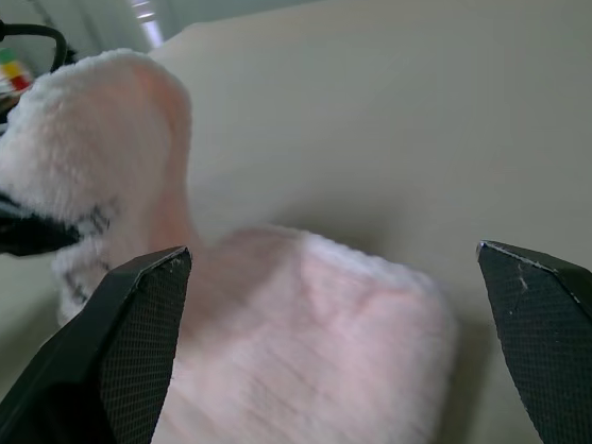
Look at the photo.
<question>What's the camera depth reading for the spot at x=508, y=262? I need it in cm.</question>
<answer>8.9</answer>
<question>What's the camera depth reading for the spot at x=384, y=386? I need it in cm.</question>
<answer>16.5</answer>
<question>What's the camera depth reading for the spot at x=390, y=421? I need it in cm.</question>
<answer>15.3</answer>
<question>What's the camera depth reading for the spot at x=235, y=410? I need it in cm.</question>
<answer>17.8</answer>
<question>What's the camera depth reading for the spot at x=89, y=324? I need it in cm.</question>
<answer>6.4</answer>
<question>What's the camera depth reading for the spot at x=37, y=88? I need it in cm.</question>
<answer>15.6</answer>
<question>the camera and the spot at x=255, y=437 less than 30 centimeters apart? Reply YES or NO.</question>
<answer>YES</answer>
